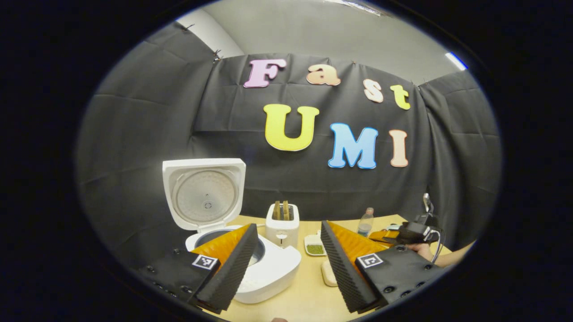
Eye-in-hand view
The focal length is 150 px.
| the spot at (205, 199)/the spot at (302, 95) closer to camera | spot at (205, 199) |
